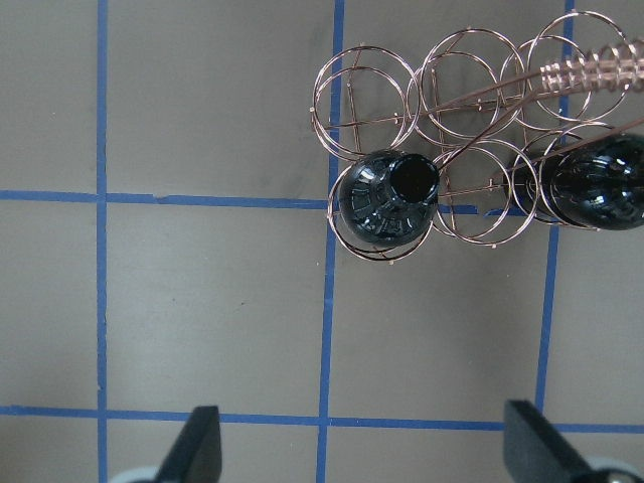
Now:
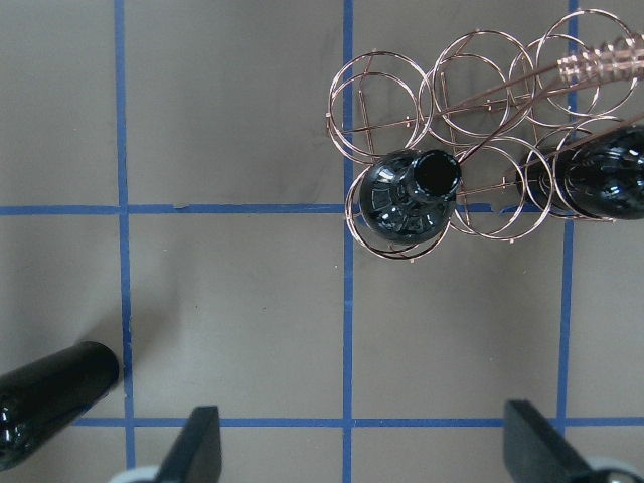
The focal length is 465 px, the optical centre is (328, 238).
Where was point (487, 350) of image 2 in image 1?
[467, 353]
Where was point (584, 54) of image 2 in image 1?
[568, 62]
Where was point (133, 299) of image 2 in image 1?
[109, 289]
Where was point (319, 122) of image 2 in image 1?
[305, 115]
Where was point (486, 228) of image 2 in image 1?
[470, 231]
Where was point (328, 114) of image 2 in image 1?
[312, 109]
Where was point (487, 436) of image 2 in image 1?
[463, 438]
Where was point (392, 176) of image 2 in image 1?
[373, 176]
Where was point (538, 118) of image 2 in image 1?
[528, 120]
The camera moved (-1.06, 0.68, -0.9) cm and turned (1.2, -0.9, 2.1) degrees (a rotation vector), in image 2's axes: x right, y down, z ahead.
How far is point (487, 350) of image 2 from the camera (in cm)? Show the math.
Same point in image 1: (467, 353)
Lens distortion: small
With the camera's turn undone = (467, 353) rotated by (-1.2, 0.9, -2.1) degrees = (480, 359)
Disparity in y = 359 - 350 = 9 px, too small to triangulate
Estimated depth ≈ 51.1 cm
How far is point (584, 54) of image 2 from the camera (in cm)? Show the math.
Same point in image 1: (568, 62)
Lens distortion: small
With the camera's turn undone = (568, 62) rotated by (-1.2, 0.9, -2.1) degrees = (569, 63)
Disparity in x = 569 - 584 = -15 px
Pixels from centre = 569 - 328 = 241 px
Depth = (focal length · move right - pixels from centre · move ahead) / disparity = (465 · (-1.06) - 241 · (-0.9)) / (-15) = (-492.9 - (-216.9)) / (-15) = -276 / (-15) = 18.4 cm
